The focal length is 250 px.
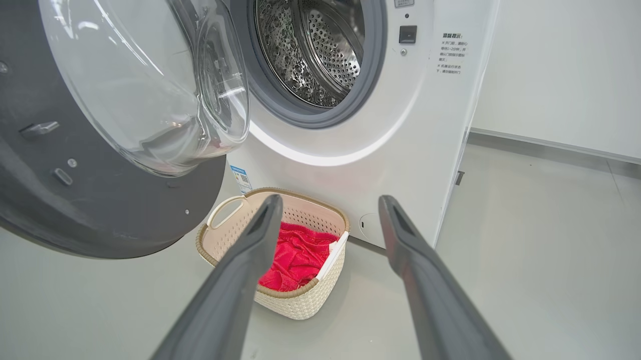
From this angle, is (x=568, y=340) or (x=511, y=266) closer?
(x=568, y=340)

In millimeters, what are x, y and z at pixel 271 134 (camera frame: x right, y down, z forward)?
(-108, -103, 587)

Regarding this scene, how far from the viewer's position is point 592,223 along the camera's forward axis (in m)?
0.59

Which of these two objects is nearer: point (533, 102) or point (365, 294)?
point (365, 294)

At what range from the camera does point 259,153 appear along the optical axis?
625 millimetres

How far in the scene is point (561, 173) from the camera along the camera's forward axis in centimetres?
75.8

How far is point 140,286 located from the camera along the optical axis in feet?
1.97

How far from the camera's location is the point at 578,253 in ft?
1.75

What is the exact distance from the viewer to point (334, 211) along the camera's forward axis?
21.25 inches

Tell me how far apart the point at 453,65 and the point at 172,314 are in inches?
26.82

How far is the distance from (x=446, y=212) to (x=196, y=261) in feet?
2.24

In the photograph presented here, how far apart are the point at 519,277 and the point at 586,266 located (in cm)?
15.9

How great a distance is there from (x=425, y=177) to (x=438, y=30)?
0.692 feet

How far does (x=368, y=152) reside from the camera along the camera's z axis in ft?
1.44

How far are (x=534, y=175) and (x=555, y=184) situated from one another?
0.06 m

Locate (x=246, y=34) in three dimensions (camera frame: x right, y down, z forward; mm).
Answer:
(-135, -278, 475)

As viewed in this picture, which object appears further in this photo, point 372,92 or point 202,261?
point 202,261

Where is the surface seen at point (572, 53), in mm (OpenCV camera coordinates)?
(718, -351, 650)

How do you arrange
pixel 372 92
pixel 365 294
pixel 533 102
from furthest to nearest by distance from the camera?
1. pixel 533 102
2. pixel 365 294
3. pixel 372 92

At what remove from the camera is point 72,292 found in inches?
23.86

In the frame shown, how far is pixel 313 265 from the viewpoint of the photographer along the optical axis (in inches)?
19.77

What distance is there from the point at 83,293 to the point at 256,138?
588 millimetres

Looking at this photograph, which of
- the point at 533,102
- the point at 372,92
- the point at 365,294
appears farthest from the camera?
the point at 533,102
